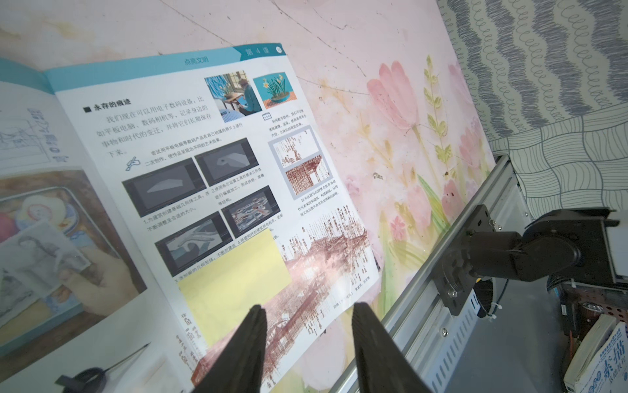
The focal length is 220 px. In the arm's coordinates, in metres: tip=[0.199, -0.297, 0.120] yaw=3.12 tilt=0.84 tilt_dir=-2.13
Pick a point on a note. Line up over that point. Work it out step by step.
Note: at (235, 282)
Going straight down, the gripper lands at: (251, 284)
Offset right in the image ≈ -0.013 m
Offset up in the image ≈ 0.004 m
Image right, in the arm's axes = (cos(yaw), sin(yaw)) = (cos(3.12), sin(3.12)) = (-1.000, 0.022)
Image up, in the arm's axes = (-sin(yaw), cos(yaw)) = (-0.022, -1.000)
Move = offset right × image right + offset up × image up = -0.013 × (-1.000, 0.022) + 0.004 × (-0.022, -1.000) = (0.013, -0.004) m
Goal = tip + move = (0.199, -0.297) + (0.013, -0.004) = (0.212, -0.301) m
Length of the move = √(0.013² + (-0.004)²) = 0.014 m
Lined up before the move (within 0.02 m)? 0.014 < 0.02, so yes
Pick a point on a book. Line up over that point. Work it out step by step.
Book: at (190, 143)
Going straight down, the gripper lands at: (251, 284)
Offset right in the image ≈ -0.054 m
Offset up in the image ≈ 0.103 m
Image right, in the arm's axes = (cos(yaw), sin(yaw)) = (cos(3.12), sin(3.12)) = (-1.000, 0.022)
Image up, in the arm's axes = (-sin(yaw), cos(yaw)) = (-0.022, -1.000)
Move = offset right × image right + offset up × image up = -0.054 × (-1.000, 0.022) + 0.103 × (-0.022, -1.000) = (0.052, -0.104) m
Goal = tip + move = (0.199, -0.297) + (0.052, -0.104) = (0.251, -0.401) m
Length of the move = √(0.052² + (-0.104)²) = 0.116 m
Lined up before the move (within 0.02 m)? 0.116 ≥ 0.02, so no
